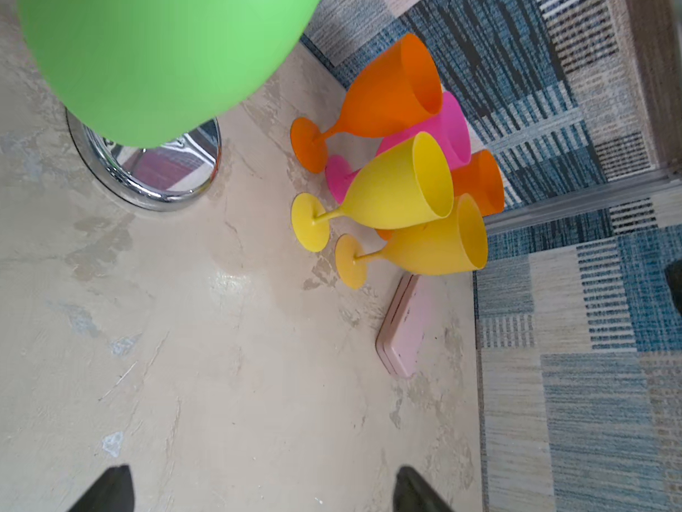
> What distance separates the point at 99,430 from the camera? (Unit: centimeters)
24.9 centimeters.
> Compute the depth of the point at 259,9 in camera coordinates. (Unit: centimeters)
11.3 centimeters.
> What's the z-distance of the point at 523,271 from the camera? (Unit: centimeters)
93.7 centimeters.
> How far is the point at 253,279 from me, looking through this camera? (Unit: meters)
0.402 meters.
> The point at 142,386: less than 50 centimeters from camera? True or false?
True.
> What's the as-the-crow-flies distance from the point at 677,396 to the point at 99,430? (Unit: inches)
33.9 inches.
